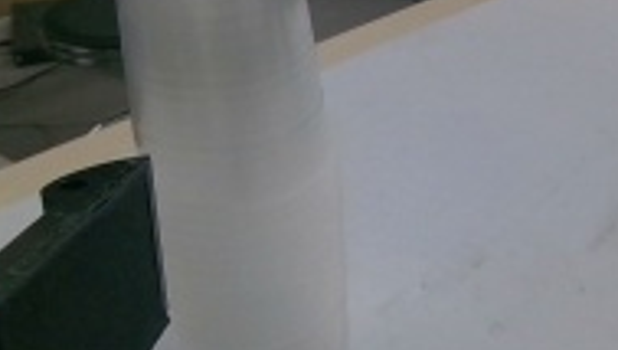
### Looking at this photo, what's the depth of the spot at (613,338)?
~280 millimeters

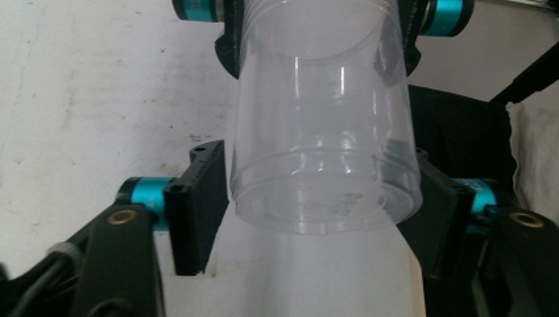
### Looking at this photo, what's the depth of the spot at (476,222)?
~73 millimeters

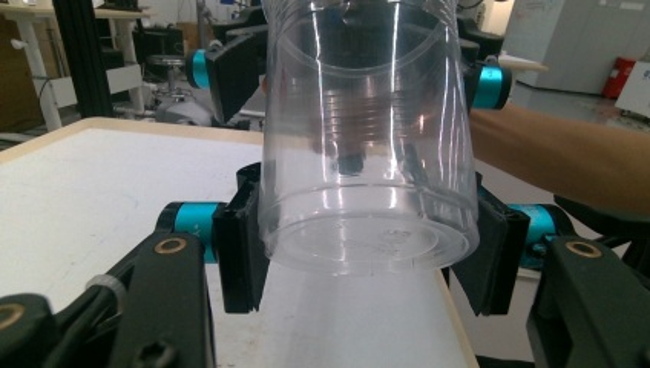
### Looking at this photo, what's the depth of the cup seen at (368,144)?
~80 millimeters

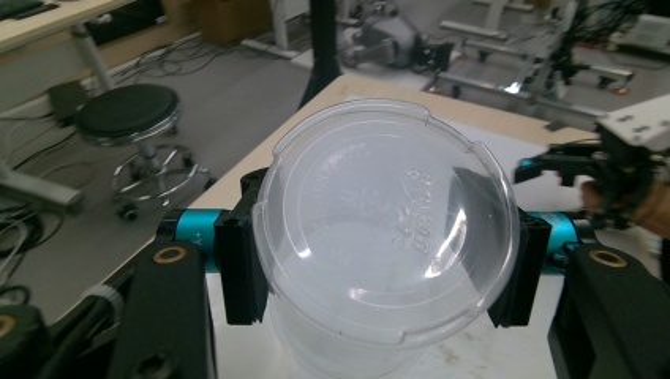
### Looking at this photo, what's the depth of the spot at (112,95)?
~1123 millimeters

